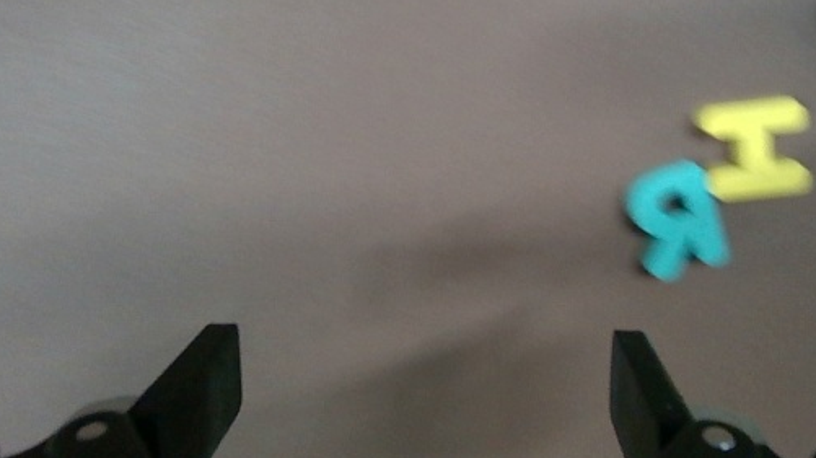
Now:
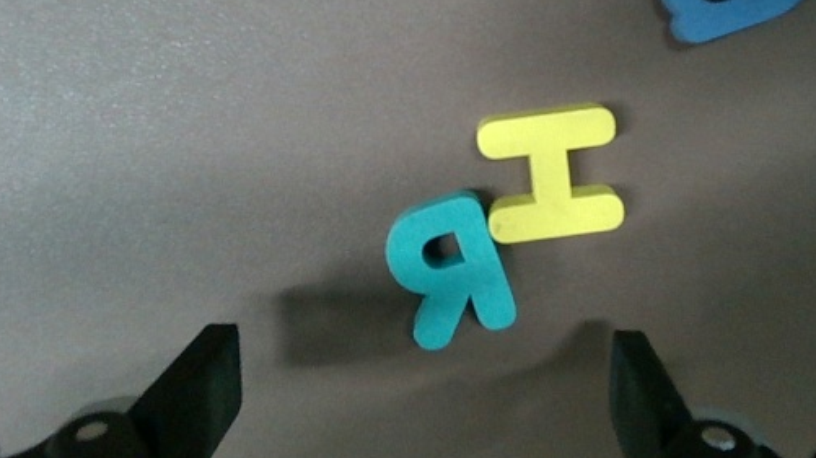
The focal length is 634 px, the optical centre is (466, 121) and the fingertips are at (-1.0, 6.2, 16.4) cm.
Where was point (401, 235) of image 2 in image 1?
[641, 191]
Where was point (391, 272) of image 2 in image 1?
[632, 218]
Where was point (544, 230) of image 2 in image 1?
[751, 191]
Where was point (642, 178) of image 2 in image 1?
out of view
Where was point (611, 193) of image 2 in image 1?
[800, 165]
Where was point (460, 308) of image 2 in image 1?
[685, 248]
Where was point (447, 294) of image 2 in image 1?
[676, 236]
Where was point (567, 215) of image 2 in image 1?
[768, 180]
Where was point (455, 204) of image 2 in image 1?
[681, 169]
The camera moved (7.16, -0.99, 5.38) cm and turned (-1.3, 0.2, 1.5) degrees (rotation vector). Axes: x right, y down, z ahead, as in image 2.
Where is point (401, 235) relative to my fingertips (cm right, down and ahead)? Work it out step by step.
Same point in image 1: (641, 191)
Lens distortion: small
Without the rotation = (641, 191) rotated by (1.3, -0.2, -1.5) degrees = (640, 172)
Parallax in x = 640 - 401 = 239 px
Pixels from centre = 640 - 466 = 174 px
Depth = (focal length * move right - pixels from centre * move ahead) / parallax = (634 * 7.16 - 174 * 5.38) / 239 = (4539.44 - 936.12) / 239 = 3603.32 / 239 = 15.1 cm
Right of the camera = (x - centre x) * depth / focal length = (401 - 466) * 15.1 / 634 = -1.5 cm
Down from the camera = (y - centre y) * depth / focal length = (235 - 121) * 15.1 / 634 = 2.7 cm
From the fingertips = (right, down, depth) - fingertips = (-1.5, 2.7, 15.1) - (-1.0, 6.2, 16.4) = (-0.5, -3.5, -1.3) cm
Between the fingers? no
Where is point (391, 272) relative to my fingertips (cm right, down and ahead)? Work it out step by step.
Same point in image 1: (632, 218)
Lens distortion: small
Without the rotation = (632, 218) rotated by (1.3, -0.2, -1.5) degrees = (631, 199)
Parallax in x = 631 - 391 = 240 px
Pixels from centre = 631 - 466 = 165 px
Depth = (focal length * move right - pixels from centre * move ahead) / parallax = (634 * 7.16 - 165 * 5.38) / 240 = (4539.44 - 887.7) / 240 = 3651.74 / 240 = 15.2 cm
Right of the camera = (x - centre x) * depth / focal length = (391 - 466) * 15.2 / 634 = -1.8 cm
Down from the camera = (y - centre y) * depth / focal length = (272 - 121) * 15.2 / 634 = 3.6 cm
From the fingertips = (right, down, depth) - fingertips = (-1.8, 3.6, 15.2) - (-1.0, 6.2, 16.4) = (-0.8, -2.6, -1.2) cm
Between the fingers? no
